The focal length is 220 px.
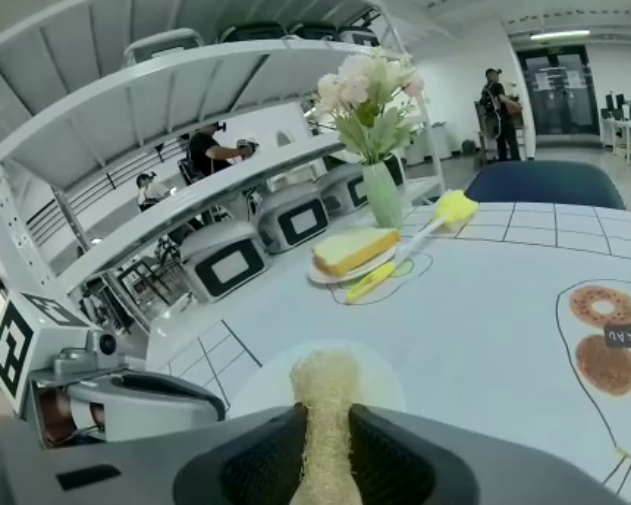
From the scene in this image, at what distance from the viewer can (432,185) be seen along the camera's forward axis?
1376 mm

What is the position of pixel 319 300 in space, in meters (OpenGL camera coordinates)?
(0.005, -0.064, -0.293)

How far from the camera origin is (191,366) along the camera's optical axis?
0.277 m

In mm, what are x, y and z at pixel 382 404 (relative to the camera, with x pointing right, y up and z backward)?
(44, -99, -120)

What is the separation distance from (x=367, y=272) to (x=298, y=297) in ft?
0.358

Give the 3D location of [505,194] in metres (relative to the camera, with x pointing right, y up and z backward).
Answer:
(0.364, 0.130, -0.352)

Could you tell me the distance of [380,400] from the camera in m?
0.124

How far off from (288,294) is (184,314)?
0.710 m

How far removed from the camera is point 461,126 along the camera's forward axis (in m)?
3.586

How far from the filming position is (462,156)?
386.0 centimetres

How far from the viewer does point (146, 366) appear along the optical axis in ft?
1.837

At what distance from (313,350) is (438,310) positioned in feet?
0.416

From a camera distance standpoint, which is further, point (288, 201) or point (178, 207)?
point (288, 201)

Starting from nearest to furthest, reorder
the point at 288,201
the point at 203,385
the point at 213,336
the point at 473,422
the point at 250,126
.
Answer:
the point at 473,422, the point at 203,385, the point at 213,336, the point at 288,201, the point at 250,126

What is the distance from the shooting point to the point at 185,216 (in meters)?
0.875

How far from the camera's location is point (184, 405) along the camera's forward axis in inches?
4.21

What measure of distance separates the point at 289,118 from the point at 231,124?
46.17 inches

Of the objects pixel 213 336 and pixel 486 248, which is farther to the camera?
pixel 213 336

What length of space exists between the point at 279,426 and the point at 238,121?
15.989 feet

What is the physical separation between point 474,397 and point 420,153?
5.080 meters

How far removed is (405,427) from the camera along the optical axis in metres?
0.062

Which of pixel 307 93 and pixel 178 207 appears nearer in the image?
pixel 178 207

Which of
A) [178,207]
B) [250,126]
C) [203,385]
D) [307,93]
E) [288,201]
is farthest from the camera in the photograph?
[250,126]
